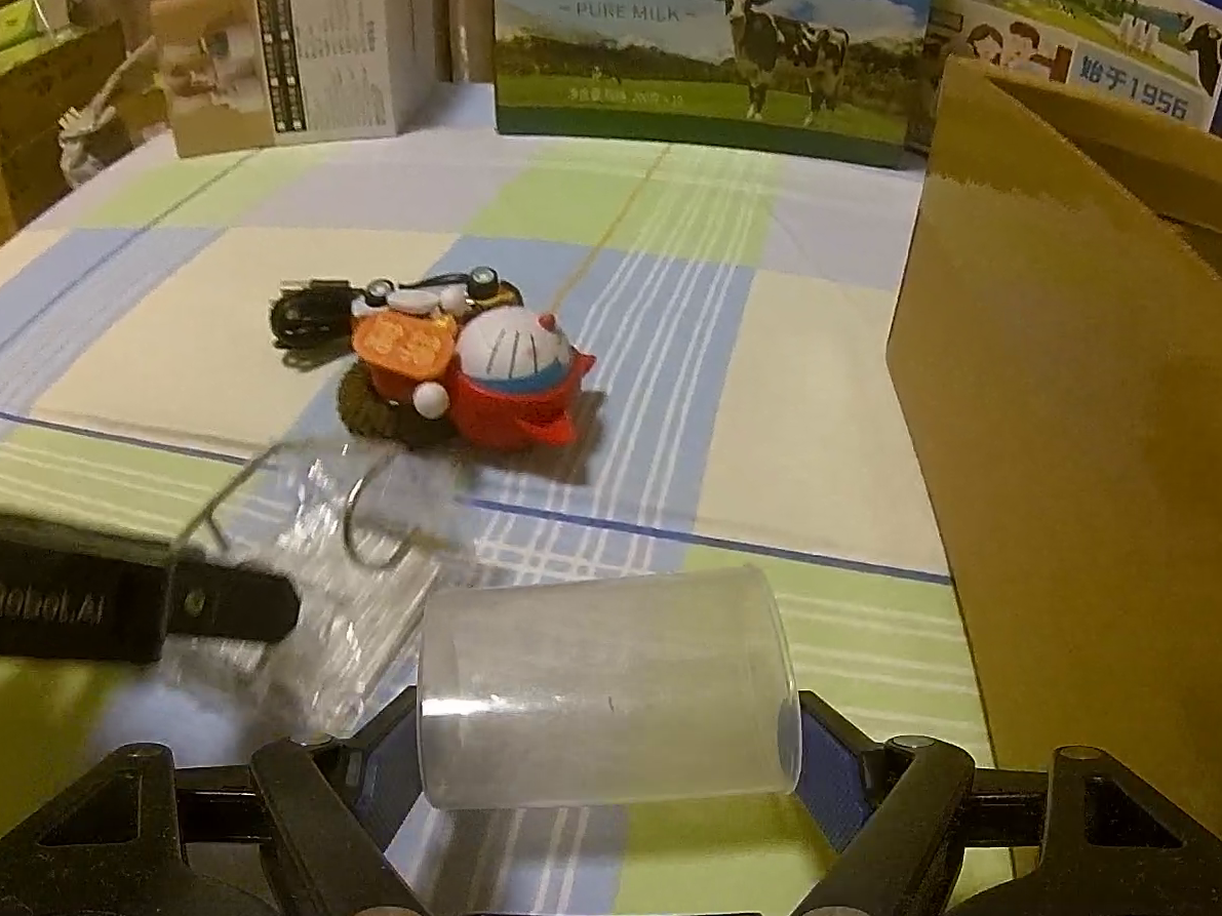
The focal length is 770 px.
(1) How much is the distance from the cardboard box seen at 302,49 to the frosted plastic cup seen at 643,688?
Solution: 491 millimetres.
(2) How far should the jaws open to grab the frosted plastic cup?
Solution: 40 millimetres.
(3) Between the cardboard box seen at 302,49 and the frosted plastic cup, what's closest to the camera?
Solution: The frosted plastic cup.
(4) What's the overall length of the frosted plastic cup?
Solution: 63 millimetres.
